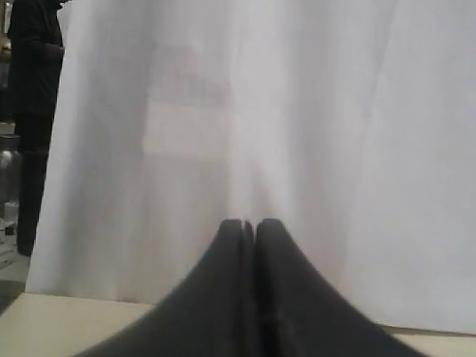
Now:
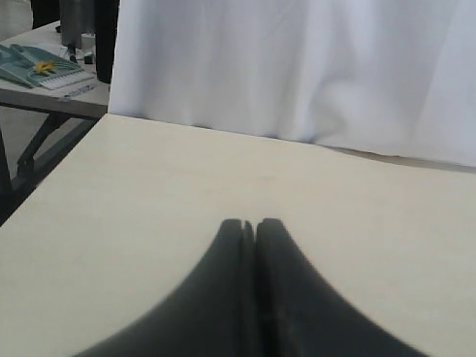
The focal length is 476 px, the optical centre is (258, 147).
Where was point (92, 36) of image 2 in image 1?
[16, 205]
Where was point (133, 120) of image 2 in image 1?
[53, 298]
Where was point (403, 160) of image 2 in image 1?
hidden
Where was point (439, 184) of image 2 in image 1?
hidden
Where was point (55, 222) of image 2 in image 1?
out of view
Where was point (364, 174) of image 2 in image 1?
hidden
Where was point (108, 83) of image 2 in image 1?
[28, 258]
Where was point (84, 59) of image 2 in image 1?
[5, 230]
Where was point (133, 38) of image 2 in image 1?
[57, 214]
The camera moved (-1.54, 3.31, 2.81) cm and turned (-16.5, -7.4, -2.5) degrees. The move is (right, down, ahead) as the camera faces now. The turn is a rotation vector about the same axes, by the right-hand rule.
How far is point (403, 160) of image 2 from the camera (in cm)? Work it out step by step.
Match in image 1: hidden, so can't triangulate
Depth ≈ 65.8 cm
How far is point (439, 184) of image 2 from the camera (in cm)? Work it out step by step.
Match in image 1: hidden, so can't triangulate
Depth ≈ 60.7 cm
